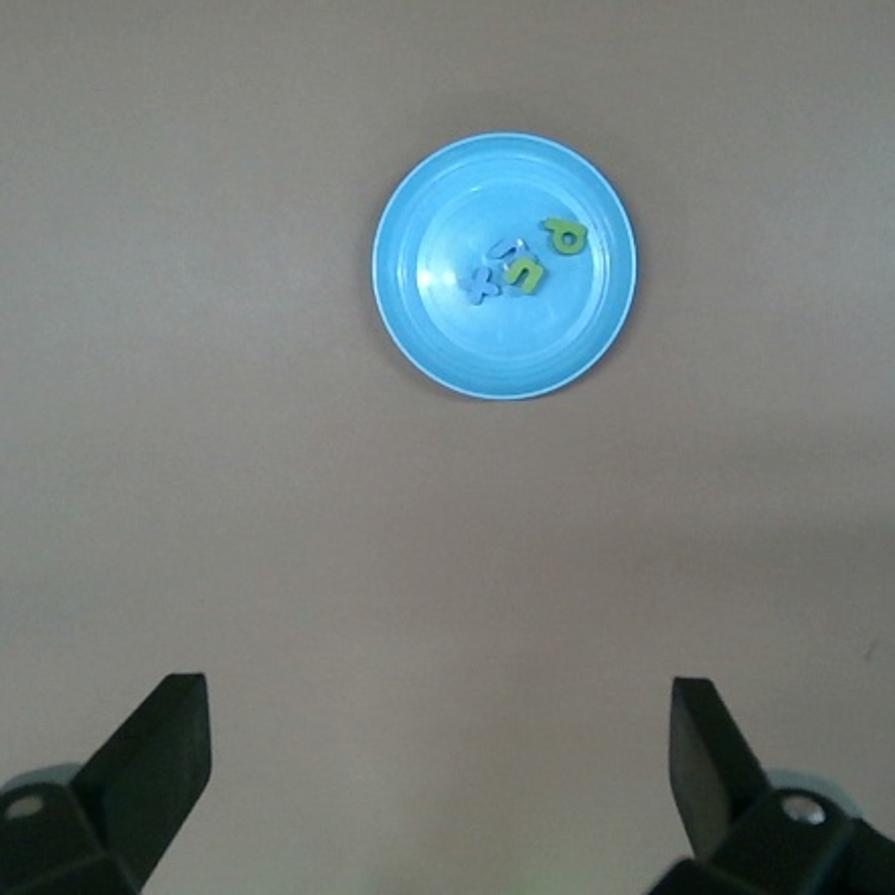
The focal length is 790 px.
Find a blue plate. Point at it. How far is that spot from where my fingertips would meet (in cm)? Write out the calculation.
Where the fingertips would meet: at (439, 722), depth ≈ 16.4 cm
Blue plate: at (507, 239), depth ≈ 60.6 cm
Ahead = object depth - fingertip depth = 60.6 - 16.4 = 44.2 cm
Right of the fingertips ≈ 2.5 cm
Down from the fingertips ≈ -20.6 cm
Distance = sqrt(ahead^2 + right^2 + down^2) = sqrt(44.2^2 + 2.5^2 + (-20.6)^2) = 48.8 cm
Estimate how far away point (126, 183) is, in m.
0.615
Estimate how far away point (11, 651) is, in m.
0.659
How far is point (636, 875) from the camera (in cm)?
67.0
